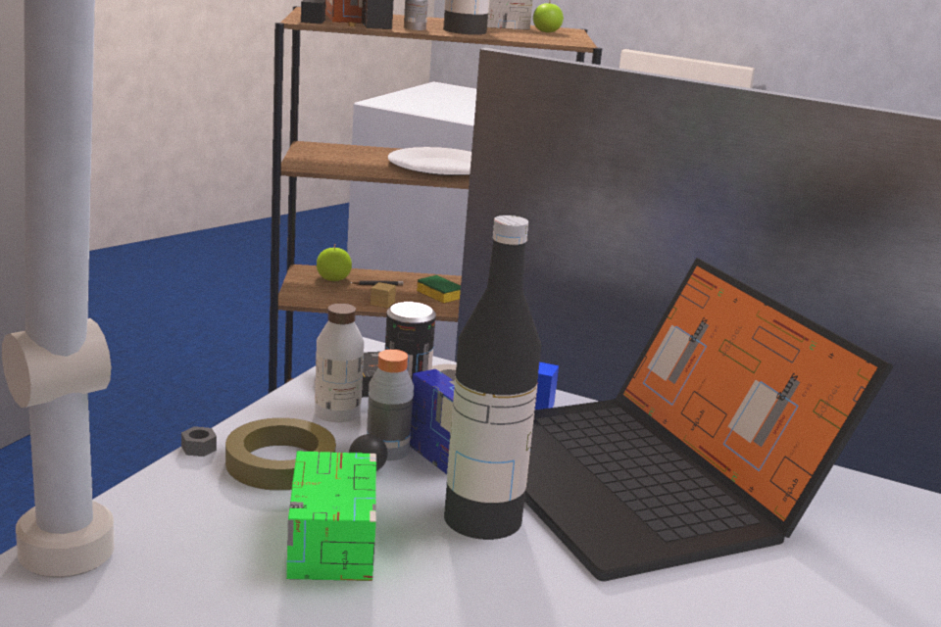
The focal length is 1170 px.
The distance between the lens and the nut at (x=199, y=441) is 119.1cm.
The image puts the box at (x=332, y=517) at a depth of 99.3cm.
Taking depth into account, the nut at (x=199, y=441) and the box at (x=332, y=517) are 25.8cm apart.
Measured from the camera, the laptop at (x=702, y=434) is 125.1cm away.
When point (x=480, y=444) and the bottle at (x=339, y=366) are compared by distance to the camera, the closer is point (x=480, y=444).
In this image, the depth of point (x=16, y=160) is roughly 280.4cm.
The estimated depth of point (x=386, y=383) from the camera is 119.3cm.
